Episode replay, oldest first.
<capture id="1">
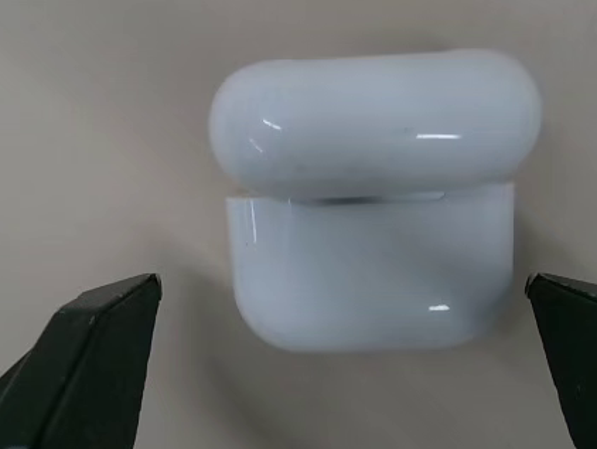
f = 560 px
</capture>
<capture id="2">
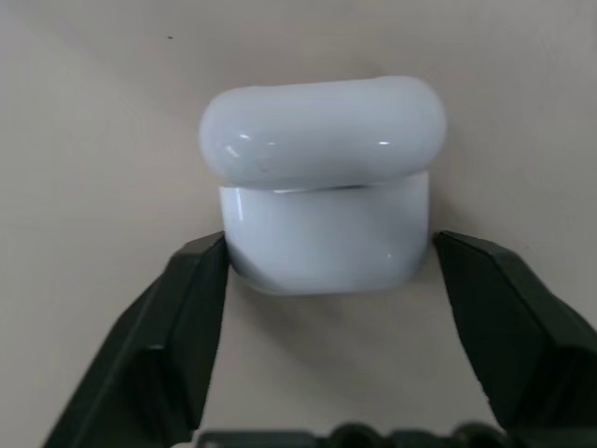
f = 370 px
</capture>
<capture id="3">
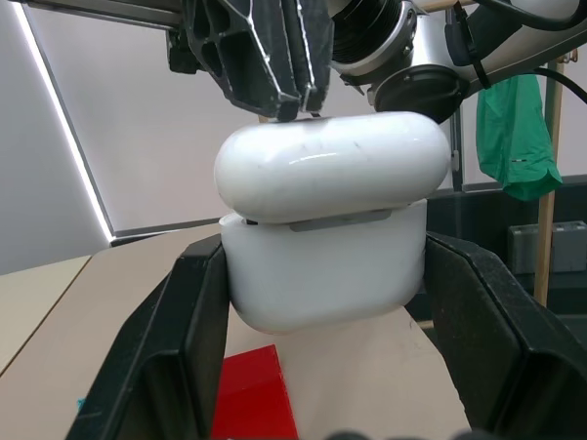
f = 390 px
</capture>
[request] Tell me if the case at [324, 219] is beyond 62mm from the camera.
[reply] yes
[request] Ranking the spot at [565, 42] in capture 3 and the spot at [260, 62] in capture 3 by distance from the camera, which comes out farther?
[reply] the spot at [565, 42] in capture 3
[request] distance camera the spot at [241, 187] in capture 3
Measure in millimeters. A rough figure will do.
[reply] roughly 71mm
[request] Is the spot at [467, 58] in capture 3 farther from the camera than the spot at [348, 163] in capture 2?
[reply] yes
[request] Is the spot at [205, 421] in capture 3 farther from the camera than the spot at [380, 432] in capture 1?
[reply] no
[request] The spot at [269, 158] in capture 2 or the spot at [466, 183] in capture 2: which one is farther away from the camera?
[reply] the spot at [466, 183] in capture 2
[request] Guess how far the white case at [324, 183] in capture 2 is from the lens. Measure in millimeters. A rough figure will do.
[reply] roughly 74mm
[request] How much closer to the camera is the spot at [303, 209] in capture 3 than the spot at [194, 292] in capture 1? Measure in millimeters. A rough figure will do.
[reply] 33mm
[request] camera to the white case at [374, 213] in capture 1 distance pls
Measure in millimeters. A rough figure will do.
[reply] roughly 90mm
